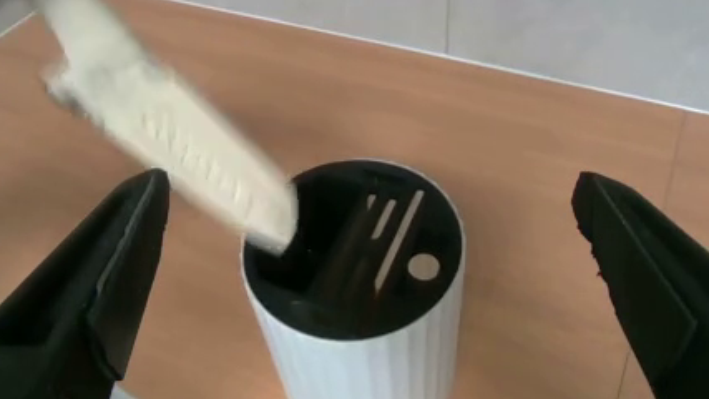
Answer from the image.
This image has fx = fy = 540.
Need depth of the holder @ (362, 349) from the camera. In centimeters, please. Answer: 33.1
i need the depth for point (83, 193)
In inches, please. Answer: 28.6
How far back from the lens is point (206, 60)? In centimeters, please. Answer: 88.4
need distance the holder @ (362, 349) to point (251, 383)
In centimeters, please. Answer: 23.0
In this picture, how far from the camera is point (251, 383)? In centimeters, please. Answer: 51.8
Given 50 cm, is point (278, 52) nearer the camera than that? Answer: no
